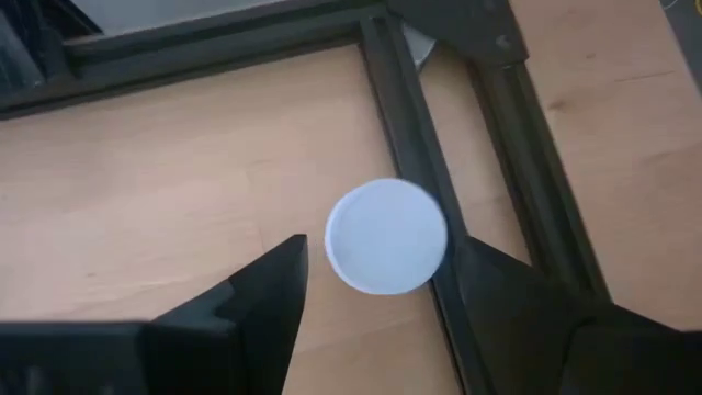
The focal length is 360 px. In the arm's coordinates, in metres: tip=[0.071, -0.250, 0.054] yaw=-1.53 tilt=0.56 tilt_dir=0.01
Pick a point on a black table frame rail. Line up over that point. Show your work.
Black table frame rail: pixel (83, 69)
Spot straight below the gripper: (384, 257)
Gap right in the picture ≈ -0.137 m
Gap up in the picture ≈ 0.090 m
Picture right, in the arm's axes = (cos(yaw), sin(yaw)) = (cos(-1.53), sin(-1.53)) = (0.041, -0.999)
Picture up, in the arm's axes = (-sin(yaw), cos(yaw)) = (0.999, 0.041)
Move = gap right × picture right + gap up × picture up = -0.137 × (0.041, -0.999) + 0.090 × (0.999, 0.041) = (0.084, 0.141) m
Target = tip + move = (0.071, -0.250) + (0.084, 0.141) = (0.155, -0.109) m
Distance to move = √(0.084² + 0.141²) = 0.164 m
Lined up to begin with (within 0.02 m)? 0.164 ≥ 0.02, so no
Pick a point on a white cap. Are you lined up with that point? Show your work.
White cap: pixel (386, 232)
Spot straight below the gripper: (384, 257)
Gap right in the picture ≈ -0.001 m
Gap up in the picture ≈ 0.007 m
Picture right, in the arm's axes = (cos(yaw), sin(yaw)) = (cos(-1.53), sin(-1.53)) = (0.041, -0.999)
Picture up, in the arm's axes = (-sin(yaw), cos(yaw)) = (0.999, 0.041)
Move = gap right × picture right + gap up × picture up = -0.001 × (0.041, -0.999) + 0.007 × (0.999, 0.041) = (0.007, 0.001) m
Target = tip + move = (0.071, -0.250) + (0.007, 0.001) = (0.078, -0.249) m
Distance to move = √(0.007² + 0.001²) = 0.007 m
Lined up (within 0.02 m)? 0.007 < 0.02, so yes
